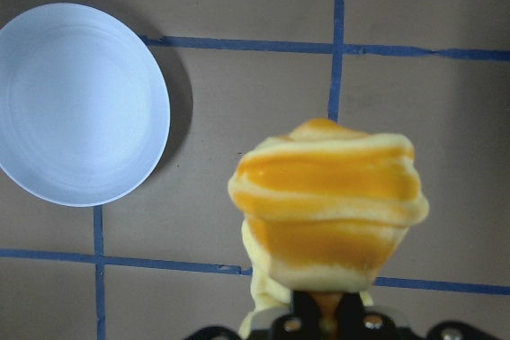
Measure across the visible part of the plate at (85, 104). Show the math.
Physical span ≈ 20.0 cm
Edge pixels: (85, 6), (85, 206)
Span in pixels = 206 − 6 = 200 px
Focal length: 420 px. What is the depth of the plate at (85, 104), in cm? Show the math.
Depth = focal length × physical span / span in pixels = 420 × 20.0 / 200 = 42.0 cm
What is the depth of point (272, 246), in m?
0.13
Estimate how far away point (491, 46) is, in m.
0.40
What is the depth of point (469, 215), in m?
0.43
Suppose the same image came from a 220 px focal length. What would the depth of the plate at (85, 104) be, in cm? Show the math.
Depth = focal length × physical span / span in pixels = 220 × 20.0 / 200 = 22.0 cm
